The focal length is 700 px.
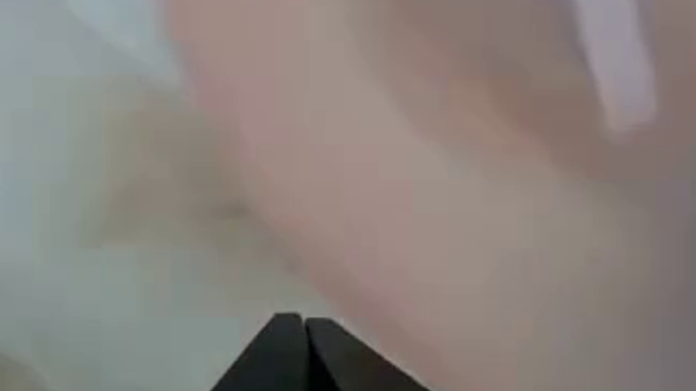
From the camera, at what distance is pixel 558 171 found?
0.17 metres

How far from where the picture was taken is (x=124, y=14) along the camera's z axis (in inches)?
5.65

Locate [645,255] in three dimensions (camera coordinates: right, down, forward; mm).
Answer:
(66, 14, 172)

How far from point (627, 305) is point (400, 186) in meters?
0.06

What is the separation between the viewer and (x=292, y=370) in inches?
3.26

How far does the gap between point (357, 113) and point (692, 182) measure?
3.06 inches

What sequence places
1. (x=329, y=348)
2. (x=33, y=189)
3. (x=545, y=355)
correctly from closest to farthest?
(x=329, y=348) < (x=33, y=189) < (x=545, y=355)

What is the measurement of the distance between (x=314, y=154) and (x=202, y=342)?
0.05 meters

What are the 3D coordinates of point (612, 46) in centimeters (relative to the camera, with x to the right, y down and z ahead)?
(5.6, -3.2, 16.4)

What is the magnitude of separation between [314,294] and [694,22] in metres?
0.10

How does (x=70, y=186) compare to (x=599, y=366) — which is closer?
(x=70, y=186)

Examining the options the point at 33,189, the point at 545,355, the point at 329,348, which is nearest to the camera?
the point at 329,348

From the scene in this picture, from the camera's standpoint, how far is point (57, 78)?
0.468 feet

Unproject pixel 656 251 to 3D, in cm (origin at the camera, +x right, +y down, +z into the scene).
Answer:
(6.9, 1.3, 17.2)

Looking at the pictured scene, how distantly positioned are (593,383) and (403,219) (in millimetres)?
61

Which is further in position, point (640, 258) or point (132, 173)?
point (640, 258)

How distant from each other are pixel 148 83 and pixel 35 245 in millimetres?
43

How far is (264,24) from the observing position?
0.489 feet

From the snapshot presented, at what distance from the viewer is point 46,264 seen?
14.7cm

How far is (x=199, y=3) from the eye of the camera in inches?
5.75

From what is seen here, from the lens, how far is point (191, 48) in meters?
0.15

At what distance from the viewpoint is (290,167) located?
0.15 meters

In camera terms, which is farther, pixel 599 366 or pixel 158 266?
pixel 599 366
